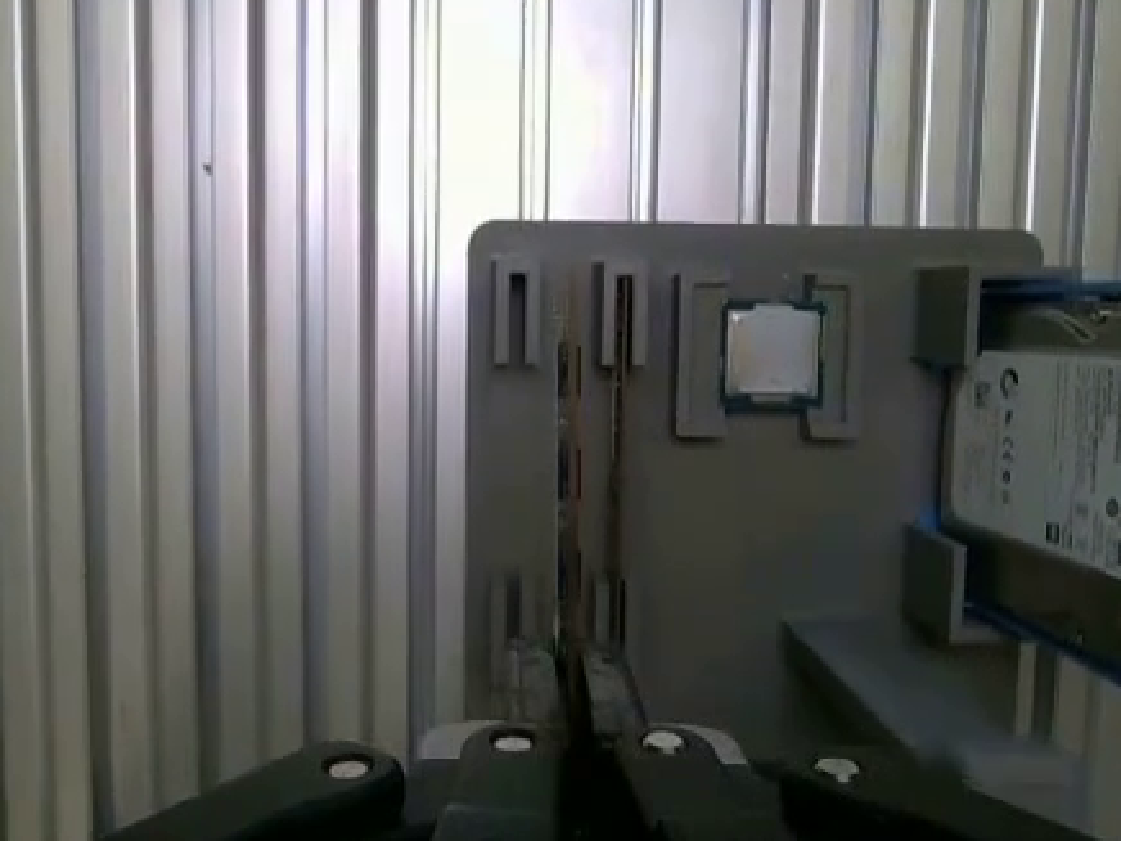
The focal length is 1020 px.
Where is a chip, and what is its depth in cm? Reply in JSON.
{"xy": [772, 353], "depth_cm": 34.7}
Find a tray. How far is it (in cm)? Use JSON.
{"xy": [746, 546], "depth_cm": 36.4}
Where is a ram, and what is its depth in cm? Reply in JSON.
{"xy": [579, 518], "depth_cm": 35.9}
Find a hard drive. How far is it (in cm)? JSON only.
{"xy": [1106, 469], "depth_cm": 27.2}
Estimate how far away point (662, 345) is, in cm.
35.5
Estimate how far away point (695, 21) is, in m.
0.355
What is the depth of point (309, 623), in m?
0.372
